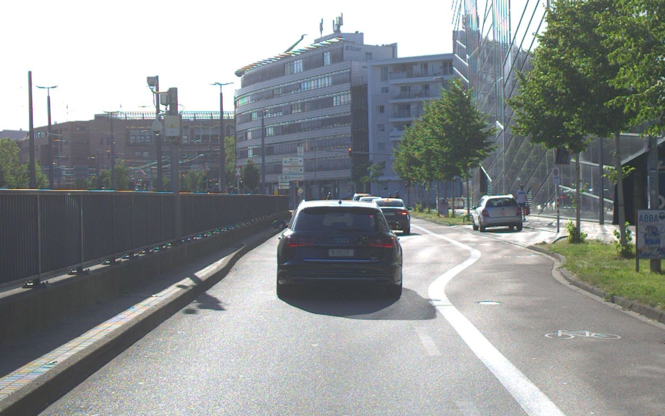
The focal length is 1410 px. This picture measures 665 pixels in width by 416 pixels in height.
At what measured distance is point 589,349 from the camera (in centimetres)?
1412

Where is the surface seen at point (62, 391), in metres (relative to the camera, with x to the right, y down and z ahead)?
(-1.97, 1.33, 10.26)

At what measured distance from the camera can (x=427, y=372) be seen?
12128 mm

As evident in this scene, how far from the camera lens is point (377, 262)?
19409 mm

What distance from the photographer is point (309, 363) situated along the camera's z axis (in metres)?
12.8

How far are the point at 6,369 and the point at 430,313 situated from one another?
8097 millimetres

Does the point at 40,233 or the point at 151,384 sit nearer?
the point at 151,384

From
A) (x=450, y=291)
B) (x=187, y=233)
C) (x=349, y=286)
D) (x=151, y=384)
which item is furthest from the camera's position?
(x=187, y=233)

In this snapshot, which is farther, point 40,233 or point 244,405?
point 40,233

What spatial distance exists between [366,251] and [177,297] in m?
2.75

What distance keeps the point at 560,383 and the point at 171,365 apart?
11.3 ft

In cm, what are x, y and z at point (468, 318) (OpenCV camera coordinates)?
(169, 137, 1747)

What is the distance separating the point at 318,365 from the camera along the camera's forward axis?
41.5ft

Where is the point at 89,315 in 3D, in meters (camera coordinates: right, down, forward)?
(-2.71, 1.19, 15.69)

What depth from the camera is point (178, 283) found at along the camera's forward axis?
69.6 ft

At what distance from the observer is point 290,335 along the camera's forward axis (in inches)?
597

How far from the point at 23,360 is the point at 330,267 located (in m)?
8.09

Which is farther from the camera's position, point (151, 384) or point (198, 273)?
point (198, 273)

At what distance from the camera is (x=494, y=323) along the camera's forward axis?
55.3 feet

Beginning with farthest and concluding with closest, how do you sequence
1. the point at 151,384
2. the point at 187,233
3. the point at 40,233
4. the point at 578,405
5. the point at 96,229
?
1. the point at 187,233
2. the point at 96,229
3. the point at 40,233
4. the point at 151,384
5. the point at 578,405

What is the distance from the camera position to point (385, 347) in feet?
46.1

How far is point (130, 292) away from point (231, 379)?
7.65 m

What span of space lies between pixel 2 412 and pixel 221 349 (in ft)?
16.5
